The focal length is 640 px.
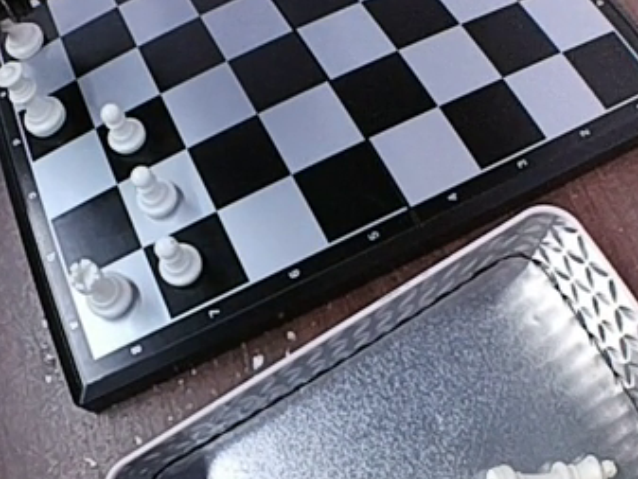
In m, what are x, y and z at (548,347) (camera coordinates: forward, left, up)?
(0.223, -0.084, -0.037)

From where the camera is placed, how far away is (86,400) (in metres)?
0.218

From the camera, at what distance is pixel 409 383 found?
22.3 centimetres

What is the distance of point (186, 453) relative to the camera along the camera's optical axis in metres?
0.214

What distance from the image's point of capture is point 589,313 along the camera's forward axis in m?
0.216

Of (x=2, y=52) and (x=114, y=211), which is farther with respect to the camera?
(x=2, y=52)

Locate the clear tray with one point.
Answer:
[364, 320]

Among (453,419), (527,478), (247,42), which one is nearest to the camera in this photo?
(527,478)

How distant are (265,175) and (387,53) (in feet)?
0.242

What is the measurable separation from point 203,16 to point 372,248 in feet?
0.439

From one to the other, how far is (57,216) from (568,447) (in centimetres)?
21.5

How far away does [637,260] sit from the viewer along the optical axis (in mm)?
236

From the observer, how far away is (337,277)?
0.228 meters

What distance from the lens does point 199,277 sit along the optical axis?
230 millimetres

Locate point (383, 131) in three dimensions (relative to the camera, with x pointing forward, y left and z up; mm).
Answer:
(246, -25, 42)

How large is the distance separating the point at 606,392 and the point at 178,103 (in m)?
0.202

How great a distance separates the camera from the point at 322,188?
0.785 ft

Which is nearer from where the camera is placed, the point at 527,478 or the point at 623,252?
the point at 527,478
